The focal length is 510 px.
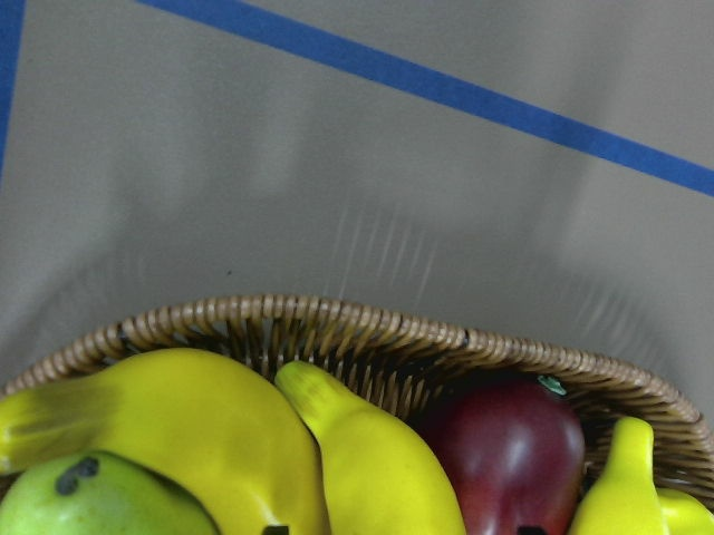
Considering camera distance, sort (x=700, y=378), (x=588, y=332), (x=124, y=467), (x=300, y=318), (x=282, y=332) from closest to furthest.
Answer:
(x=124, y=467) < (x=300, y=318) < (x=282, y=332) < (x=588, y=332) < (x=700, y=378)

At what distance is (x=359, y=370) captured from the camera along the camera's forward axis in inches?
7.80

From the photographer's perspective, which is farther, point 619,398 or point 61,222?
point 619,398

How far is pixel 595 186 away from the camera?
0.677 feet

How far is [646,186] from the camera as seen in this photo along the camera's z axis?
21.1cm

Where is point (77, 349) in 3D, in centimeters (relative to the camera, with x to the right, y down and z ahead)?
(-7.8, 2.3, 14.3)

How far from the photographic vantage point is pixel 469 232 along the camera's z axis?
0.20m

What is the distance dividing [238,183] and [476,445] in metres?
0.12

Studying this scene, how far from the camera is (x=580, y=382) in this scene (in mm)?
189

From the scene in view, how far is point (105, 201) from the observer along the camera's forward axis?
0.565 feet

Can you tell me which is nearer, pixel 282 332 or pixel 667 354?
pixel 282 332

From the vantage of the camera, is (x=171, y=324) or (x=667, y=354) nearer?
(x=171, y=324)

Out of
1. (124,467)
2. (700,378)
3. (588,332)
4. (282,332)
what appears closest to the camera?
(124,467)

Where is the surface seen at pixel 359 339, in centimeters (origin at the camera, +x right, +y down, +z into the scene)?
(0.1, 2.5, 17.3)

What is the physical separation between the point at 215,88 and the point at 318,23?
0.04m

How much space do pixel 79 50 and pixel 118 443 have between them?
118 millimetres

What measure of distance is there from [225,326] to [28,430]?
0.190 feet

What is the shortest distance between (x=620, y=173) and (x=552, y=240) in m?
0.04

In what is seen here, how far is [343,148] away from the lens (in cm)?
18.2

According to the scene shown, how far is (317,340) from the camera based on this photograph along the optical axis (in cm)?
18.1

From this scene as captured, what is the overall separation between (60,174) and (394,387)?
0.14 metres

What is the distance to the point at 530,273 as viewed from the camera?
0.695 ft

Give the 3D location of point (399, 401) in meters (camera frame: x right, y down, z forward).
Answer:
(0.017, 0.055, 0.208)
